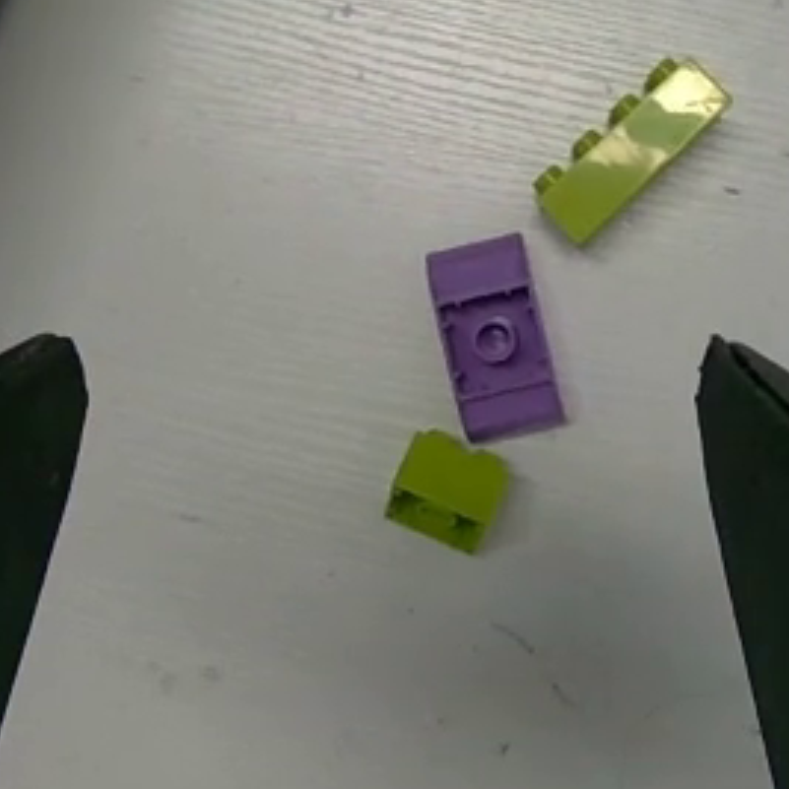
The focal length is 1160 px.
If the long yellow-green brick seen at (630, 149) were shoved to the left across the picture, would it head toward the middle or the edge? the middle
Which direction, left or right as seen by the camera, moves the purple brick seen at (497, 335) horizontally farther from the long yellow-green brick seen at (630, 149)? left
